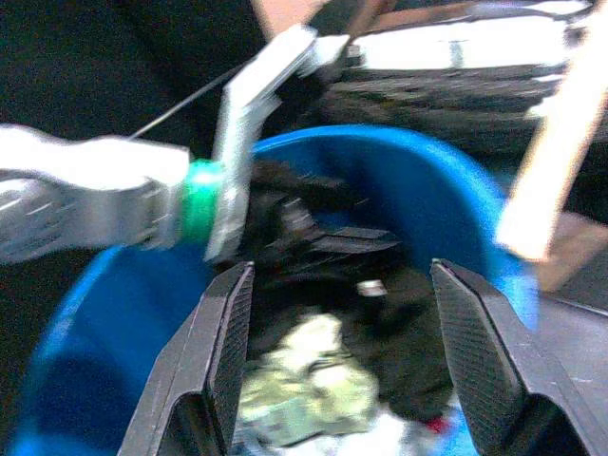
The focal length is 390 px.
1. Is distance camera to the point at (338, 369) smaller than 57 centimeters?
yep
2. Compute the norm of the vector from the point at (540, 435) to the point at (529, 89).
23.0 centimeters
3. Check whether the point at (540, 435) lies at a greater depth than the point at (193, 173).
nope
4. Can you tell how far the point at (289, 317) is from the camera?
29.0 centimeters
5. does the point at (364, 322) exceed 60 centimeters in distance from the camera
nope
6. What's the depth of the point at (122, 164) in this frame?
18.0 centimeters
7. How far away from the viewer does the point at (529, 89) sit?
23.4 centimeters
